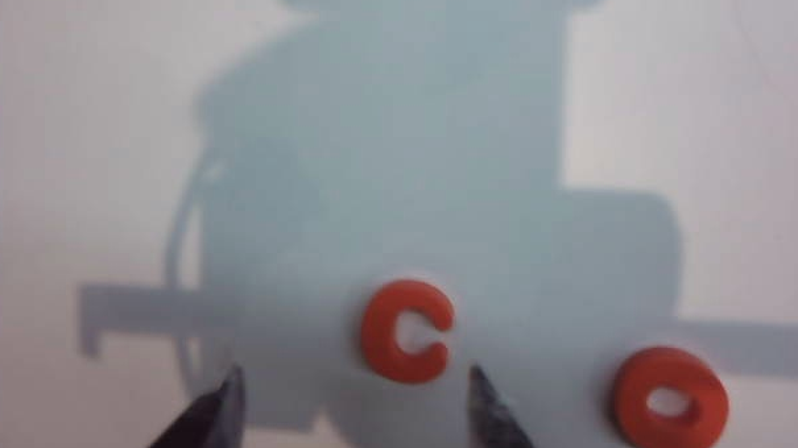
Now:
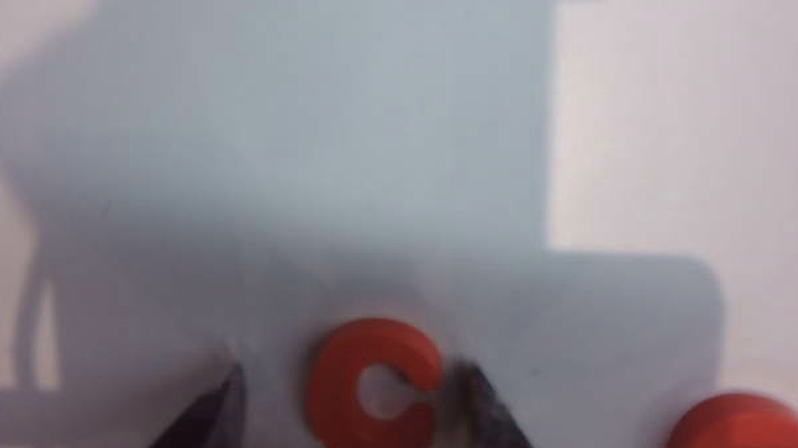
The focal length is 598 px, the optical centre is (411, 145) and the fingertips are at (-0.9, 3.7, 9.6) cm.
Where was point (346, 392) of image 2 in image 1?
[387, 330]
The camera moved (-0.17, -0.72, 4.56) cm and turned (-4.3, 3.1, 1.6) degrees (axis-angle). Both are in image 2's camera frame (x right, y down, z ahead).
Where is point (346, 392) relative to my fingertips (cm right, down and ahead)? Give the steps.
In image 1: (387, 330)
Lens distortion: small
Without the rotation = (387, 330) rotated by (4.3, -3.1, -1.6) degrees = (360, 283)
Shift in y = 283 − 392 = -109 px
Pixels from centre = 283 − 145 = 138 px
Depth = (focal length × move down − pixels from centre × move ahead) / shift = (598 × (-0.72) − 138 × 4.56) / (-109) = (-430.56 − 629.28) / (-109) = -1059.84 / (-109) = 9.7 cm
Right of the camera = (x − centre x) × depth / focal length = (346 − 411) × 9.7 / 598 = -1.1 cm
Down from the camera = (y − centre y) × depth / focal length = (392 − 145) × 9.7 / 598 = 4.0 cm
Offset = (right, down, depth) − fingertips = (-1.1, 4.0, 9.7) − (-0.9, 3.7, 9.6) = (-0.2, 0.3, 0.1) cm
Would the fingertips close on that exact spot? yes
